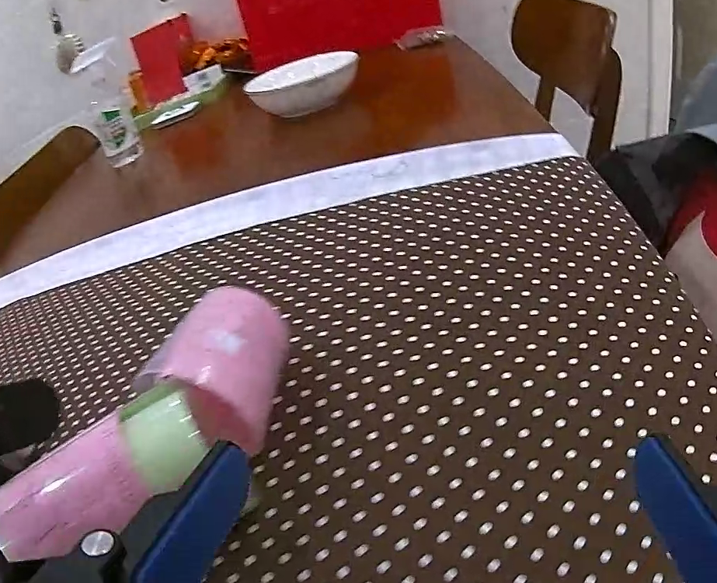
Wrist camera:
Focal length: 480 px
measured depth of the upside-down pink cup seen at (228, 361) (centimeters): 21
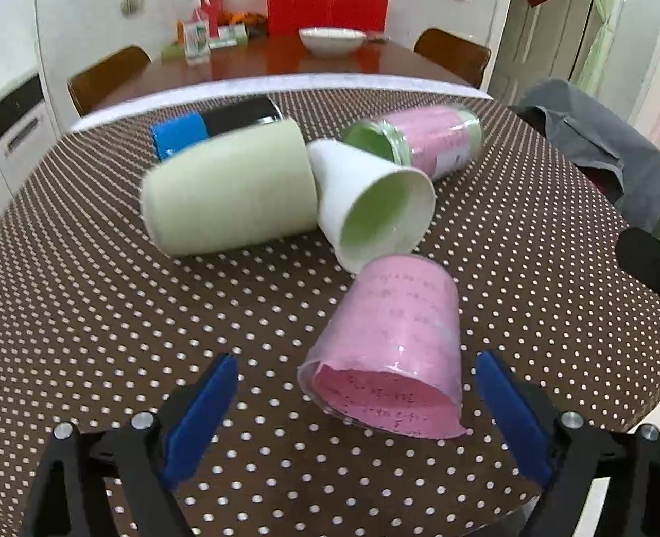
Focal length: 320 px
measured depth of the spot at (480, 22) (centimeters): 101
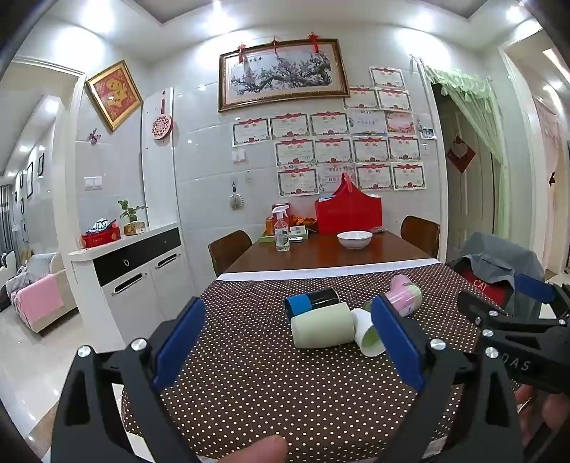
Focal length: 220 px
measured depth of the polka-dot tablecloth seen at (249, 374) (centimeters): 32
